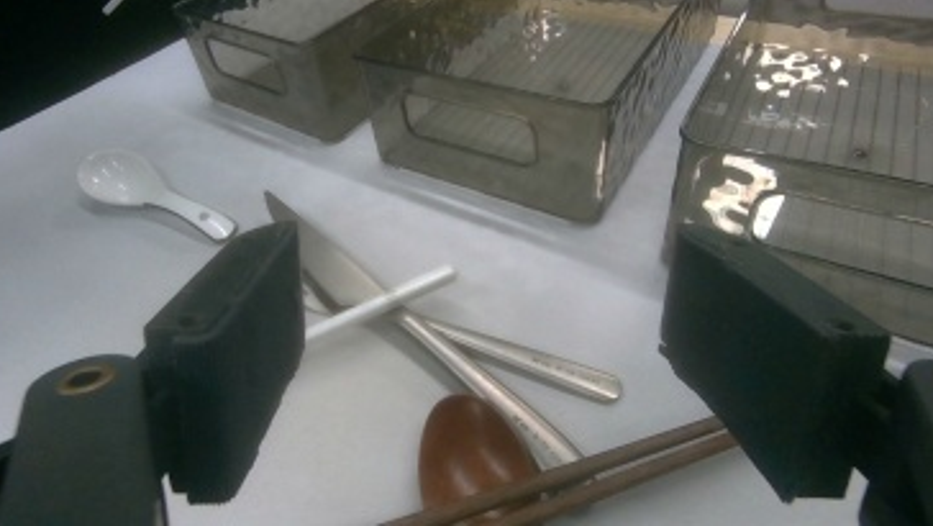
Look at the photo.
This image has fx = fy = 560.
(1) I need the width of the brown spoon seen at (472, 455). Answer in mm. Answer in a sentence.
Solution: I'd say 36 mm.
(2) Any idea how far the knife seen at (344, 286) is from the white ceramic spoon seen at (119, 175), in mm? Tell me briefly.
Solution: About 199 mm apart.
